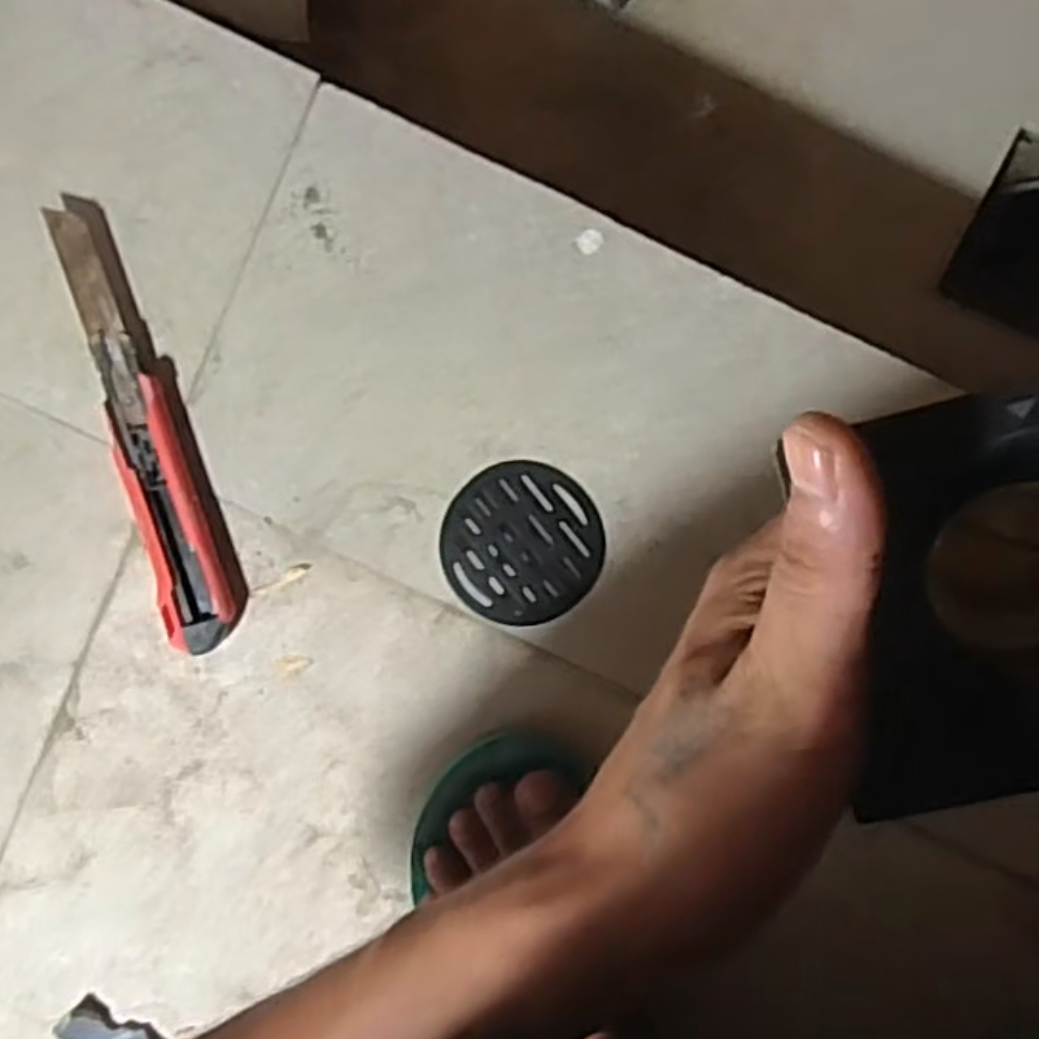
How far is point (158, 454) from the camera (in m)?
0.462
